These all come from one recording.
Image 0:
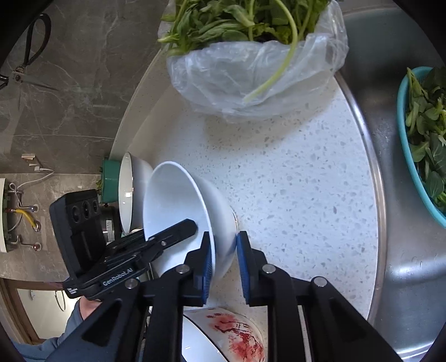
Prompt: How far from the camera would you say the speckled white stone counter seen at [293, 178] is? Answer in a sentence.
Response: It's about 0.115 meters away.

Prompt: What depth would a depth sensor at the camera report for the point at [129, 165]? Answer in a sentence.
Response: The camera is 0.320 meters from the point at [129, 165].

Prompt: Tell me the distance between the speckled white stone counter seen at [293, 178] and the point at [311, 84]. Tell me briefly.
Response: 0.069 meters

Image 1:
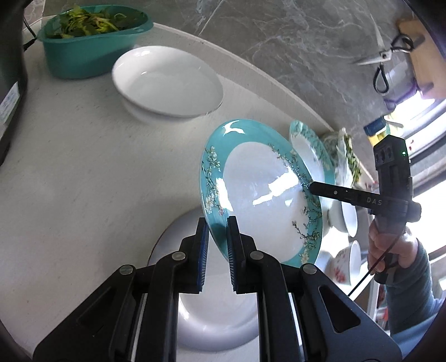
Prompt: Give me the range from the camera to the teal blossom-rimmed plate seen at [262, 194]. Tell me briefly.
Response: About 0.175 meters.

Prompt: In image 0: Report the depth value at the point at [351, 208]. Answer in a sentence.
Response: I'd say 0.084 meters.

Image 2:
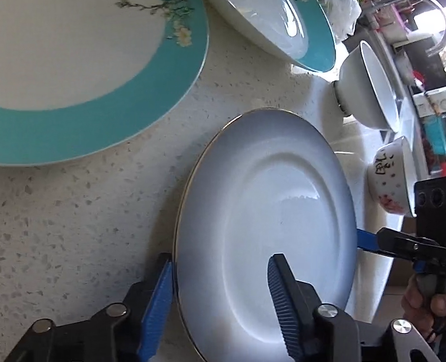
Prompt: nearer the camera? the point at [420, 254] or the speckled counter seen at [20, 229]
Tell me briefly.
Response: Should be the speckled counter seen at [20, 229].

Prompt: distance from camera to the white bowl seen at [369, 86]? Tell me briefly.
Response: 0.231 meters.

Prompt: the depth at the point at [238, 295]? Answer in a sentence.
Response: Its depth is about 0.131 meters.

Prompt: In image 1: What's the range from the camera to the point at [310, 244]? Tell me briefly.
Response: 0.173 meters.

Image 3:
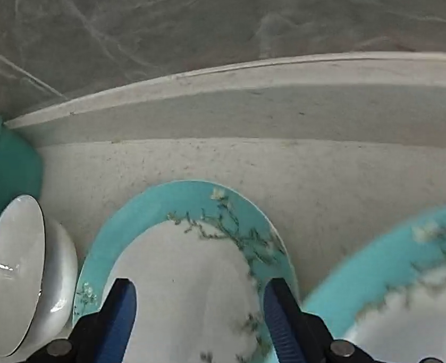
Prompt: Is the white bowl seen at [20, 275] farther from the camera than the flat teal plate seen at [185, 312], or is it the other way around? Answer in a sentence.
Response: The more distant is the white bowl.

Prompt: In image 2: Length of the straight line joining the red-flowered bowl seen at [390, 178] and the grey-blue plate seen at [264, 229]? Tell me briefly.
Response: Somewhere around 0.226 meters.

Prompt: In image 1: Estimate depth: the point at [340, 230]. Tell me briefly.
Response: 0.392 meters from the camera.

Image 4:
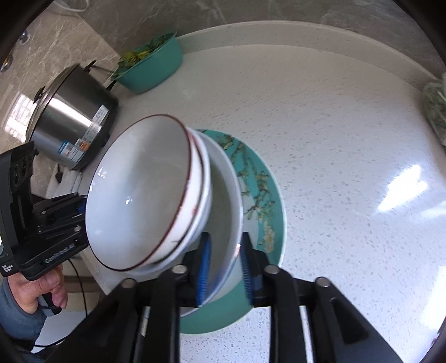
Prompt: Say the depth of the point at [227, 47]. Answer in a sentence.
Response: Its depth is about 0.291 meters.

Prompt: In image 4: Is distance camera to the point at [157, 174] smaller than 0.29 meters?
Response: Yes.

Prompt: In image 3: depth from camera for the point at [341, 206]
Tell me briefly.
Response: Around 0.173 meters.

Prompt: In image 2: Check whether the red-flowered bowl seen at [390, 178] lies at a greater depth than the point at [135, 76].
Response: Yes.

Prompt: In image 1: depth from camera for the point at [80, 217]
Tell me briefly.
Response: Approximately 0.143 meters.

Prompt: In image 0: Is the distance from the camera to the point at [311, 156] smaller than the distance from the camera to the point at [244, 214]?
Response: Yes.

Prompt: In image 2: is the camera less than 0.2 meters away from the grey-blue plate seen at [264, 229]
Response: Yes.

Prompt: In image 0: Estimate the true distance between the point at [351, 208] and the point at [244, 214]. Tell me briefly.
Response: 0.090 meters

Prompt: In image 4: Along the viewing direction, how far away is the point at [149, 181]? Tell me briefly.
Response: Looks like 0.144 meters.

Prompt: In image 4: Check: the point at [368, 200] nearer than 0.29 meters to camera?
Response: Yes.

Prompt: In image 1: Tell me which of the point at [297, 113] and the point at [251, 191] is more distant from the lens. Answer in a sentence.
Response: The farther one is the point at [297, 113].

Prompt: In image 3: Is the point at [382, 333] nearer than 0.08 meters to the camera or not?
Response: No.

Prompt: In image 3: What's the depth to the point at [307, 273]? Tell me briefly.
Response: Depth: 0.169 meters.

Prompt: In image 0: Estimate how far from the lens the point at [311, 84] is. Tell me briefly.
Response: 0.087 meters.

